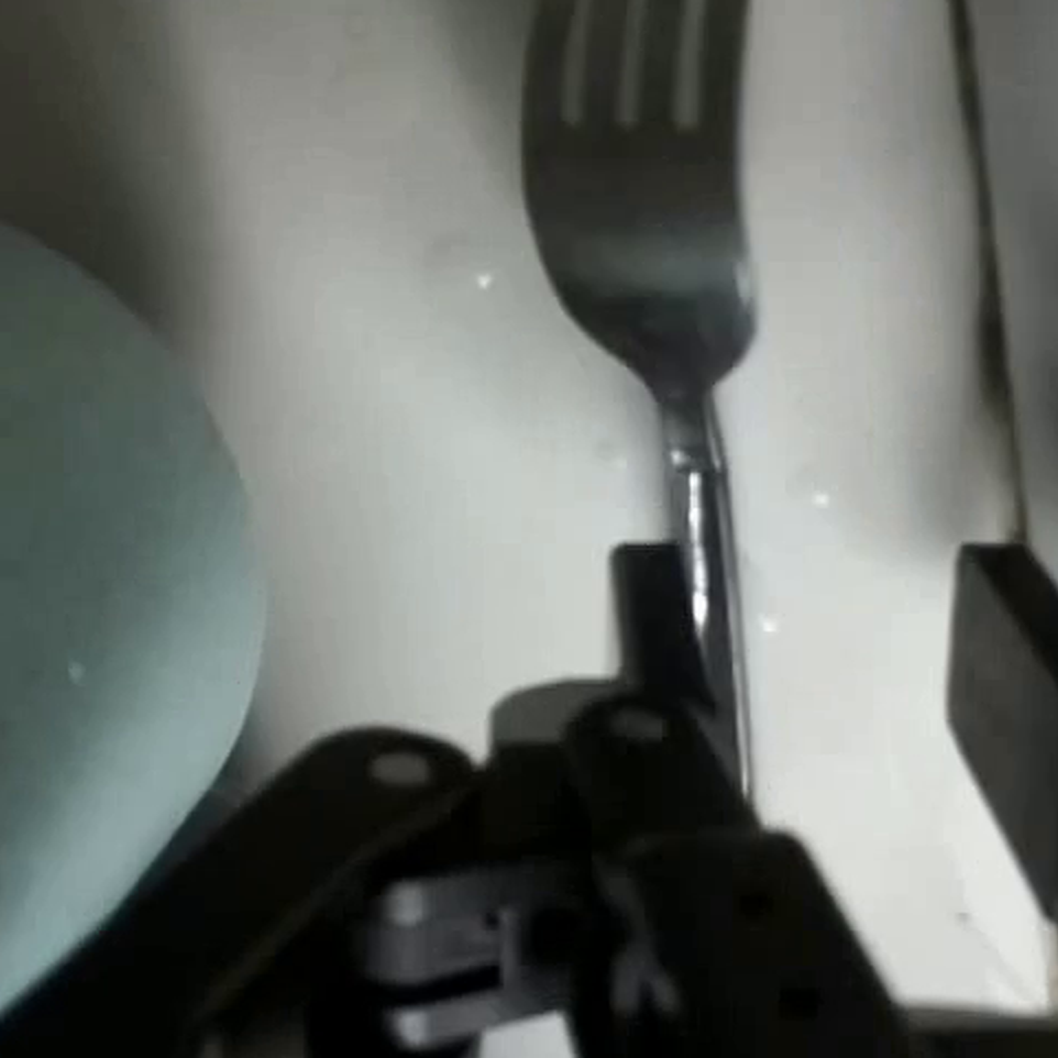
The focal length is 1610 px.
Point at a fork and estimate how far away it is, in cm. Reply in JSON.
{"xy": [649, 203], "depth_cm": 16.6}
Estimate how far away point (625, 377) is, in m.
0.186
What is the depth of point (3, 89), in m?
0.202
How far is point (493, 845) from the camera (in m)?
0.119
